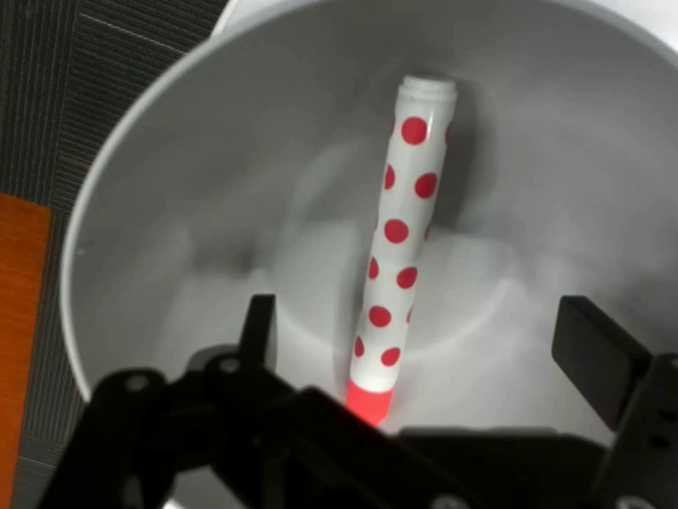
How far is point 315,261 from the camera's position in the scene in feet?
0.613

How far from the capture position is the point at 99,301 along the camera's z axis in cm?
13.6

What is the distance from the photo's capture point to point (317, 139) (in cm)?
16.3

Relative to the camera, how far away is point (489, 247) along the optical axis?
182 mm

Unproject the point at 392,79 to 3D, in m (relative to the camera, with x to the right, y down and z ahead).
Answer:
(0.015, -0.049, 0.148)

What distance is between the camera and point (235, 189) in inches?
6.39

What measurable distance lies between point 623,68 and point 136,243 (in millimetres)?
124

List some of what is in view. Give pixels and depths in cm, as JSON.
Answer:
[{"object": "bowl", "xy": [179, 162], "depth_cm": 13.6}]

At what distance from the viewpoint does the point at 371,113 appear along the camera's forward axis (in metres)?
0.160

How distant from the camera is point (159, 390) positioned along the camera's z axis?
10.4cm

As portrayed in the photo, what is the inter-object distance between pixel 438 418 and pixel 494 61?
12.8 centimetres

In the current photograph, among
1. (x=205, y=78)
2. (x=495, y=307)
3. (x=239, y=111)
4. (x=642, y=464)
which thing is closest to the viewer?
(x=642, y=464)

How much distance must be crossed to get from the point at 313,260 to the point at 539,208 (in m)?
0.078

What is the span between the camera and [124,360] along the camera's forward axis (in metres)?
0.145

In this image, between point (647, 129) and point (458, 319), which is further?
point (458, 319)

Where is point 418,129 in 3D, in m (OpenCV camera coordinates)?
(0.022, -0.035, 0.144)

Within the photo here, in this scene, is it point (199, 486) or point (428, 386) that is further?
point (428, 386)

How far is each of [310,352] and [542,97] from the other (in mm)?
117
